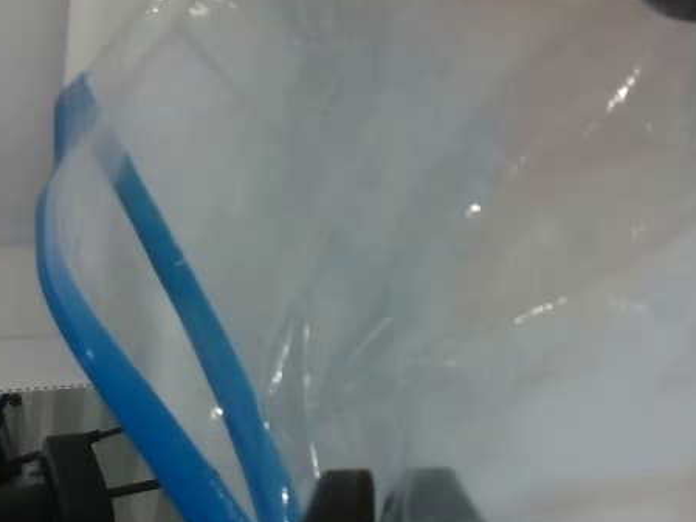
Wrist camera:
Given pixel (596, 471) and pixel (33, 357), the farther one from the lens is pixel (33, 357).
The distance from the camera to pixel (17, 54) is 89.8cm.
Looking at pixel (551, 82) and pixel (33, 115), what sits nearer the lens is pixel (551, 82).
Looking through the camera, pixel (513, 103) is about 30.0cm away.
